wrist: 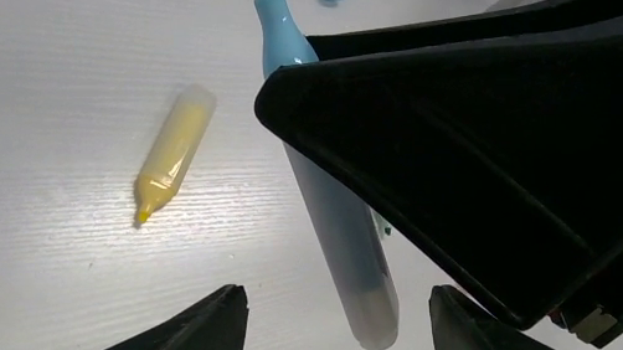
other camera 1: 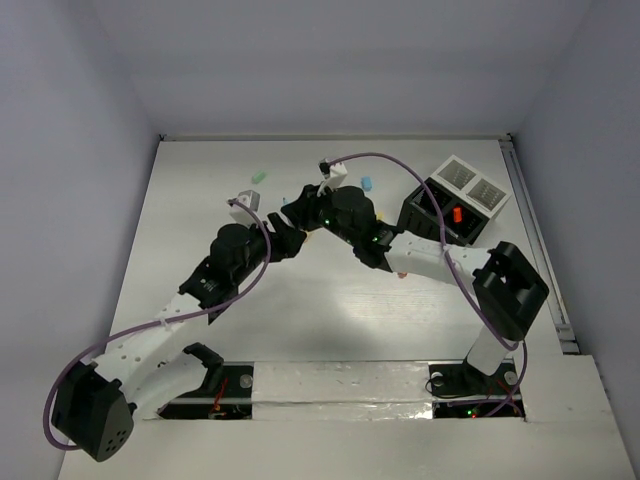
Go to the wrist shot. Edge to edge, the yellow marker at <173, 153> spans 25 mm.
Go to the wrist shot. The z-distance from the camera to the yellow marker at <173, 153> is 302 mm.
